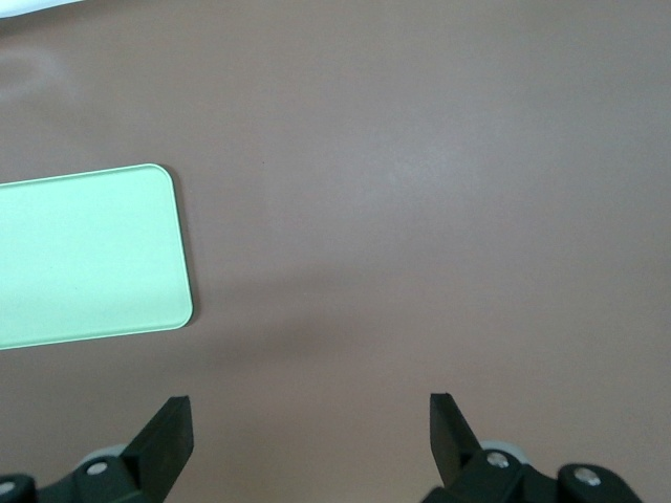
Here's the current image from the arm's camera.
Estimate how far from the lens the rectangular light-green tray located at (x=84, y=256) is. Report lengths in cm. 65.0 cm, roughly.
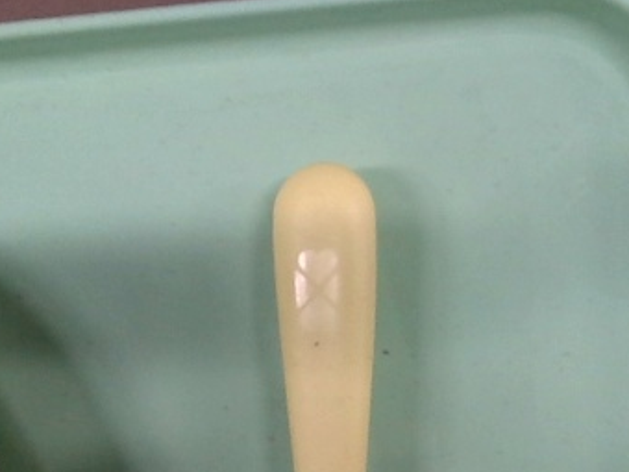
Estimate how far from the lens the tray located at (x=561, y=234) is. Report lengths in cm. 15.3 cm, roughly.
